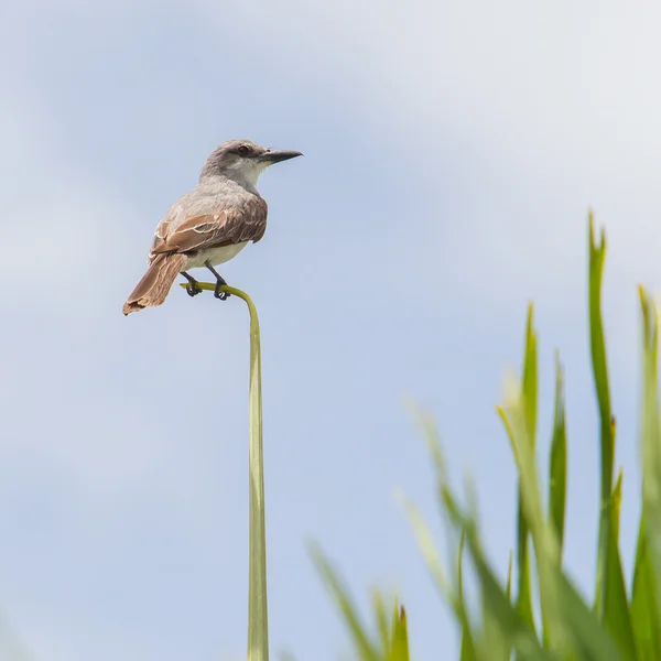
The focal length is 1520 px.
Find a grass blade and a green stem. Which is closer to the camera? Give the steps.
Grass blade: at (605, 413), depth ≈ 102.1 cm
Green stem: at (257, 487), depth ≈ 116.4 cm
Comparison: 102.1 < 116.4
Answer: grass blade
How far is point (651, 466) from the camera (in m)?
1.000
